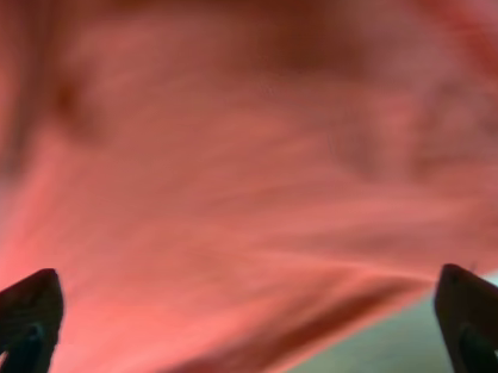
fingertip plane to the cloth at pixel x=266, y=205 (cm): 4.9
